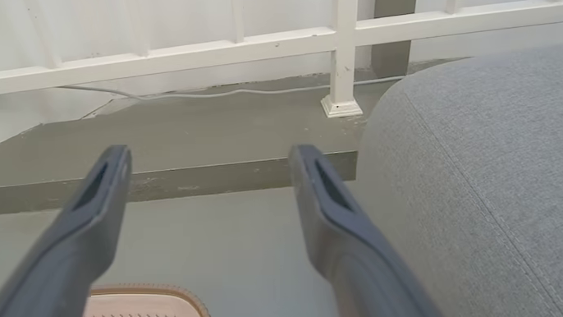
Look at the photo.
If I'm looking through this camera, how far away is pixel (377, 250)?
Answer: Approximately 0.081 metres.
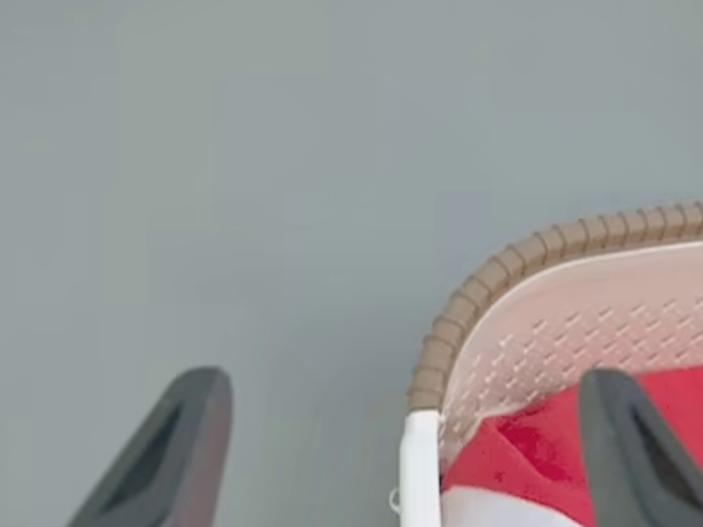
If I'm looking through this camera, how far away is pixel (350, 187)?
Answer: Approximately 0.403 metres.
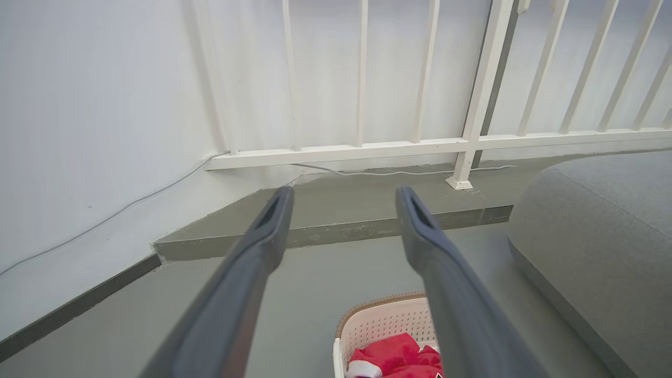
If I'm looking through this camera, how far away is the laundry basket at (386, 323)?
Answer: Approximately 0.503 metres.
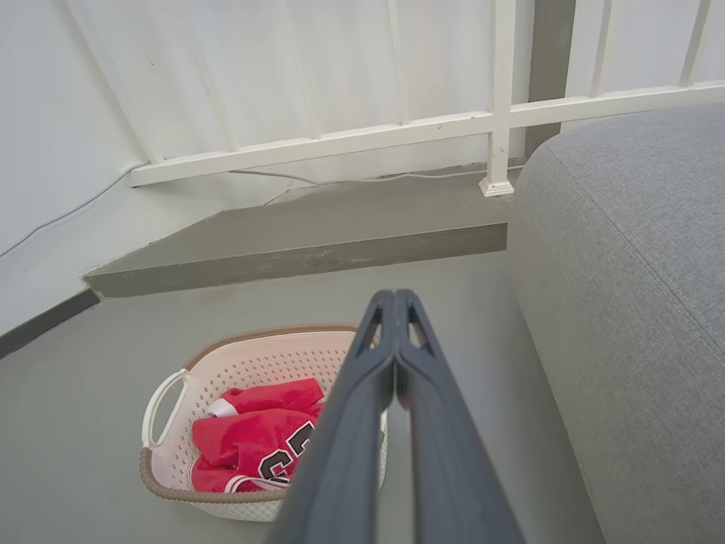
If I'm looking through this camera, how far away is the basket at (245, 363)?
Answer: Approximately 0.576 metres.
